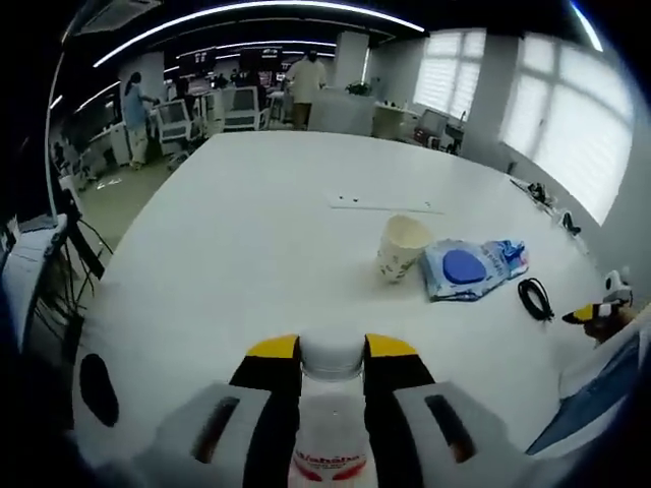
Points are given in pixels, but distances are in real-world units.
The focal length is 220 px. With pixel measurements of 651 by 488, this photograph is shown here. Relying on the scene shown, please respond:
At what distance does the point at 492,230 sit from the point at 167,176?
3.070m

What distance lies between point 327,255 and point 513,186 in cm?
129.5

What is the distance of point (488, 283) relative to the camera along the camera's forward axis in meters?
0.315

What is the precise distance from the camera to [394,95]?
415.3cm

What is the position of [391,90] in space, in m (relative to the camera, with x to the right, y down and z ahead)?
(1.468, -3.742, 4.243)

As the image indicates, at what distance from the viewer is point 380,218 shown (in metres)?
0.427

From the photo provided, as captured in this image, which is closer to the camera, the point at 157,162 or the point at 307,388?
the point at 307,388

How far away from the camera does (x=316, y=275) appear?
30.3 centimetres

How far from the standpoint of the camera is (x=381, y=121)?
3.338 meters

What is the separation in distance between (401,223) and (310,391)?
0.247 metres

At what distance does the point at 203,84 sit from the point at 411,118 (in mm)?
3126

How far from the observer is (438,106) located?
2845 mm

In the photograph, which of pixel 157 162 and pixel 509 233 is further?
pixel 157 162

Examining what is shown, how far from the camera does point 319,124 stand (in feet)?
4.489

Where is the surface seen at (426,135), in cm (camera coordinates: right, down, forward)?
(127.5, -142.2, 244.3)

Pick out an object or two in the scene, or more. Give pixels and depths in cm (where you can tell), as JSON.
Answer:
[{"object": "clear plastic bottle", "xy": [332, 447]}, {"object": "white table", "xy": [244, 254], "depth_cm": 31.2}, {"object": "paper cup", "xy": [402, 247], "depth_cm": 24.8}, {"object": "thin white strip", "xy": [385, 203], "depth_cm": 47.2}, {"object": "round blue lid", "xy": [468, 269], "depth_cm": 33.0}, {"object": "black cable coil", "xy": [535, 299]}]

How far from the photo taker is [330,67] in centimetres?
417.3

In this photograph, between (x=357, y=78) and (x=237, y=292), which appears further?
(x=357, y=78)
